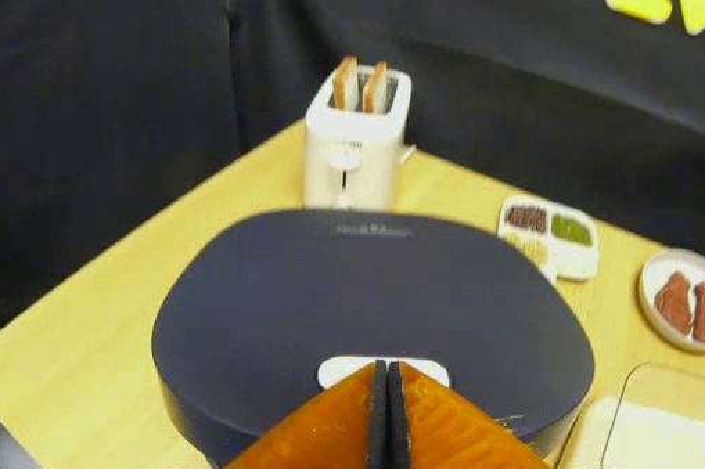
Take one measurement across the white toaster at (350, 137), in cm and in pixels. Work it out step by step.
Physical span: about 10.8 cm
Endpoints: (307, 135), (402, 140)
Span in the image = sqrt((402 - 307)^2 + (140 - 135)^2) = 95 px
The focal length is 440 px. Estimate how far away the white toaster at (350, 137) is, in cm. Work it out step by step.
Depth = focal length * physical span / span in the image = 440 * 10.8 / 95 = 50.0 cm
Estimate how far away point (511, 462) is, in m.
0.080
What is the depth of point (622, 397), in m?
0.363
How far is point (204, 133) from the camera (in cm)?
94.5
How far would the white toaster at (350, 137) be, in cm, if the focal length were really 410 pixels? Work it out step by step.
Depth = focal length * physical span / span in the image = 410 * 10.8 / 95 = 46.6 cm
